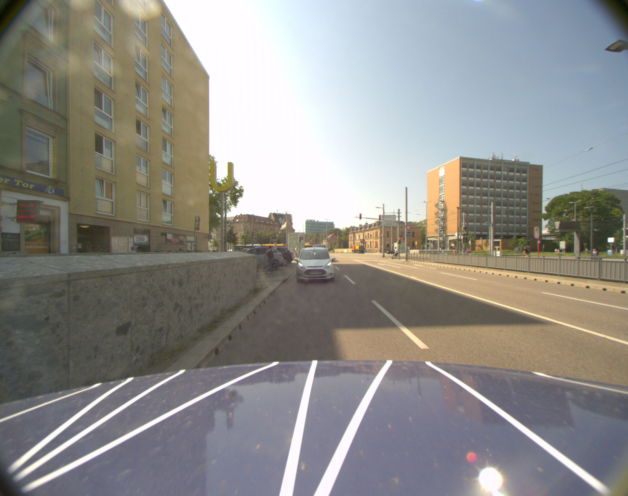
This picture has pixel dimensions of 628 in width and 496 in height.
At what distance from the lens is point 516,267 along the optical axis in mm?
12332

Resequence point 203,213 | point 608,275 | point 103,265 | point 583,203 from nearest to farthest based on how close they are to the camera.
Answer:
point 103,265 < point 608,275 < point 203,213 < point 583,203

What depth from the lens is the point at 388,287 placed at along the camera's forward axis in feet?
29.4

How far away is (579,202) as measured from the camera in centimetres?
6512

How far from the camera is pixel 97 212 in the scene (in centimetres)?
1345

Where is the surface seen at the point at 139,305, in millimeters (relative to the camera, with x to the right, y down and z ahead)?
(-2045, 633, 2561)

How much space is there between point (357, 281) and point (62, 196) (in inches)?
620

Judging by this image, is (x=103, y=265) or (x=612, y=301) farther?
(x=612, y=301)

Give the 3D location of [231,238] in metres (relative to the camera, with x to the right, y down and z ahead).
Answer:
(-15.05, -2.14, 39.72)

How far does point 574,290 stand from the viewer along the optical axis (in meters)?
8.78

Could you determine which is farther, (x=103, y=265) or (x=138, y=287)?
(x=103, y=265)

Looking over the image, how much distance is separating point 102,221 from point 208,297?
48.7 ft

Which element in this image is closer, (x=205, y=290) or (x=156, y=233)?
(x=205, y=290)

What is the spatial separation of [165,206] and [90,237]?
20.5 ft

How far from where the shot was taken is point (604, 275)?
8562 millimetres

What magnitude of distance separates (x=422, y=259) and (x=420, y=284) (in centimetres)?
1530

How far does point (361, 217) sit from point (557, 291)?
22.7m

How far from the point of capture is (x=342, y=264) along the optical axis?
20303 mm

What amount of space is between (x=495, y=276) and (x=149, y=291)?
1632 centimetres

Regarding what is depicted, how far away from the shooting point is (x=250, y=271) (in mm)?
6908

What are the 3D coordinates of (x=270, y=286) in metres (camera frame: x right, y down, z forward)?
(-1.82, 1.47, 8.98)

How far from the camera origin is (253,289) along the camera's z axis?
23.9 ft

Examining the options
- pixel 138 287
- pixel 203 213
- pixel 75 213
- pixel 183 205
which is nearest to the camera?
pixel 138 287
